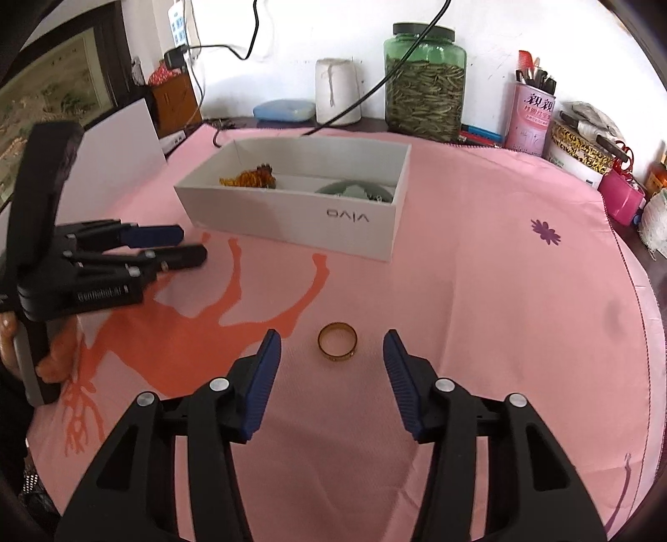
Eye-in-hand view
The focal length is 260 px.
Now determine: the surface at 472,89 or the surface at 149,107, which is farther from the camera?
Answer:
The surface at 149,107
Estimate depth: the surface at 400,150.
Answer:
About 7.5 inches
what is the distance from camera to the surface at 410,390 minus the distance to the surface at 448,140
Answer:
About -8.5 inches
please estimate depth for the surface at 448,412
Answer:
About 2.4 inches
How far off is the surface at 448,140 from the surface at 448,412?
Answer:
About 13.6 inches
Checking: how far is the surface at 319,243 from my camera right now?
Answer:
About 7.0 inches
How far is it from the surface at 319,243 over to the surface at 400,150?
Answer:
About 4.2 inches
